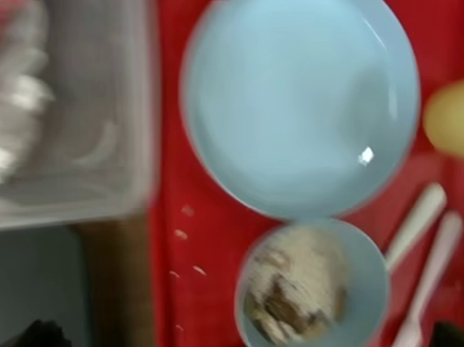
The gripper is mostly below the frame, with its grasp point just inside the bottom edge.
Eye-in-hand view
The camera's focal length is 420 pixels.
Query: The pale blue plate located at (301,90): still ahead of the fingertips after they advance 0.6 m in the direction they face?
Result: No.
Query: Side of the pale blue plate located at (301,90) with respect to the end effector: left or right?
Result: Right.
